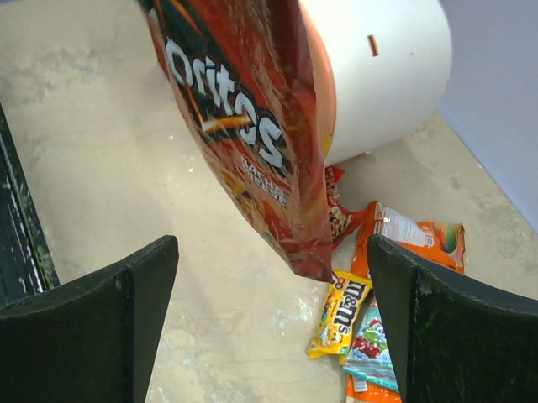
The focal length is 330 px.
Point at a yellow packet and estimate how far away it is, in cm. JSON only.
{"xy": [348, 291], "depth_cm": 46.0}
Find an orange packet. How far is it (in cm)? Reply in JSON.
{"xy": [438, 241], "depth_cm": 49.4}
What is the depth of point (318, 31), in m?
0.33
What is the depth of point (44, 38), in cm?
60.3
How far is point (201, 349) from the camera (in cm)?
44.0
